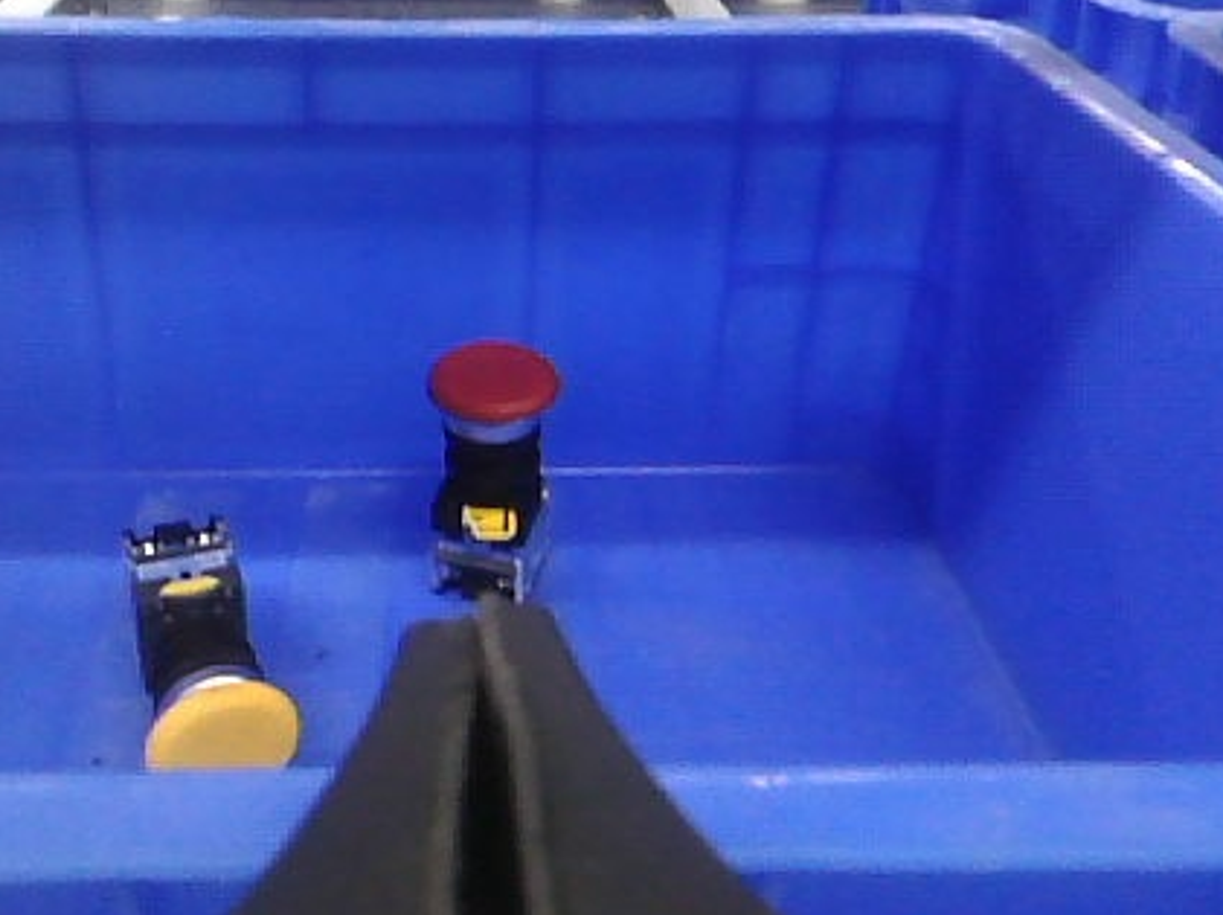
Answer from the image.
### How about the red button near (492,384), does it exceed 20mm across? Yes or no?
yes

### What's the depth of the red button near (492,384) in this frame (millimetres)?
399mm

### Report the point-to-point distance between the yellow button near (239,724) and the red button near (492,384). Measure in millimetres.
113mm

